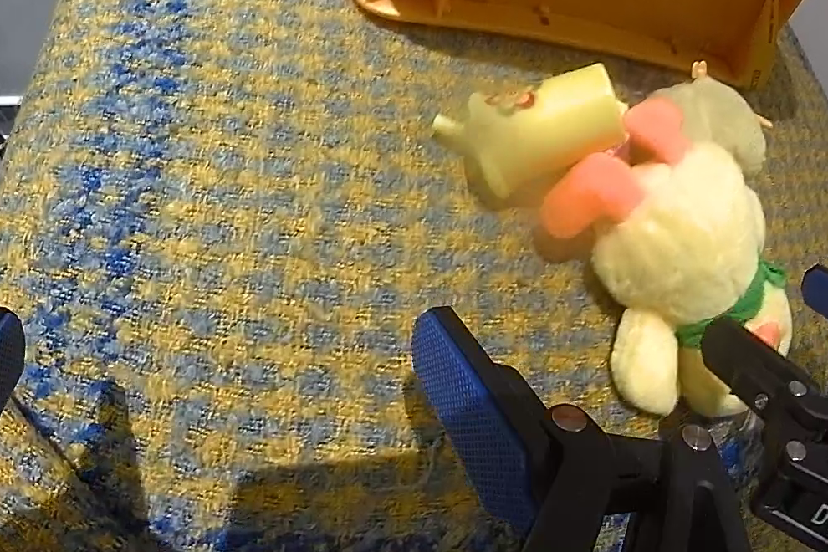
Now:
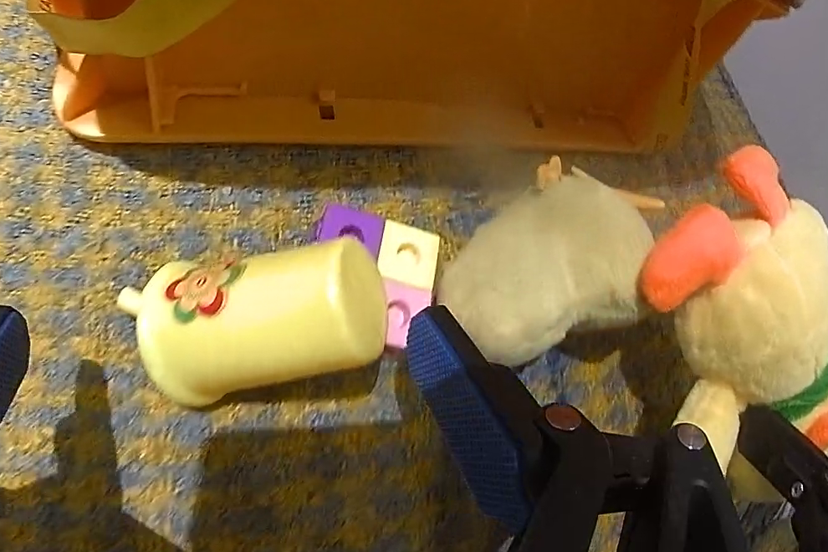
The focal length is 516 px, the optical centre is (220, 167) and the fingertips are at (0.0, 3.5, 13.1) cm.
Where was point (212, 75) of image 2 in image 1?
out of view
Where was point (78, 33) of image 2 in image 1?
out of view
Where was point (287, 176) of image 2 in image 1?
[522, 61]
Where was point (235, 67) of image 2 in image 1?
out of view
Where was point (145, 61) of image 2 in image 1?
out of view
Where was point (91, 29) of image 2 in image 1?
out of view
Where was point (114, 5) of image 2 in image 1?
out of view
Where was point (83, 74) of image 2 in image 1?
out of view
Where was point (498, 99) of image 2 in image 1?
[650, 28]
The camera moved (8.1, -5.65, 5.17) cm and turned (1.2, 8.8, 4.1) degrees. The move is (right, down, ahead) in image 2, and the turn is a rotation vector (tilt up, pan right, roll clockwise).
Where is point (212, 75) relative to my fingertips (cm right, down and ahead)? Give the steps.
In image 1: out of view, so can't triangulate
Estimated depth ≈ 17.8 cm
Right of the camera = (x − centre x) × depth / focal length = (212 − 220) × 17.8 / 516 = -0.3 cm
Down from the camera = (y − centre y) × depth / focal length = (75 − 167) × 17.8 / 516 = -3.2 cm
From the fingertips = (right, down, depth) − fingertips = (-0.3, -3.2, 17.8) − (0.0, 3.5, 13.1) = (-0.3, -6.7, 4.7) cm
Is that point where the fingertips would close? no
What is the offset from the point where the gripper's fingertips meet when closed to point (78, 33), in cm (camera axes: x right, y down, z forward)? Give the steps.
In image 1: out of view, so can't triangulate
Estimated depth ≈ 14.5 cm
Right of the camera ≈ -4.2 cm
Down from the camera ≈ -4.0 cm
From the fingertips = (right, down, depth) − fingertips = (-4.2, -4.0, 14.5) − (0.0, 3.5, 13.1) = (-4.2, -7.5, 1.4) cm
Is that point where the fingertips would close? no
